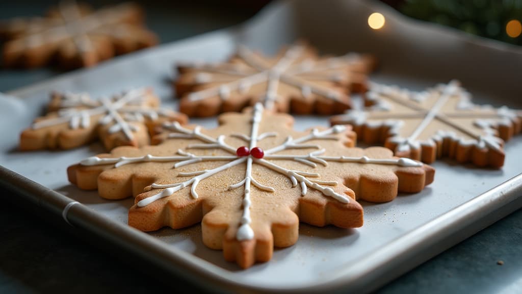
[request] The white icing line at [248, 178] is how far from the camera? Round it.
[reply] 28 centimeters
[request] depth of the icing center star at [250, 161]
Round it.
[reply] 29 centimeters
[request] What is the true 3D distance from the white icing line at [248, 178] to the point at [423, 31]? Round it.
[reply] 15 centimeters
[request] What is the distance between the camera and the baked sugar cookie at [250, 182]? Round it.
[reply] 28 centimeters
[request] Work out how far the point at [467, 8] is from the camera's viewpoint. Round it.
[reply] 40 centimeters
[request] Say the depth of the point at [173, 72]. Round it.
[reply] 40 centimeters
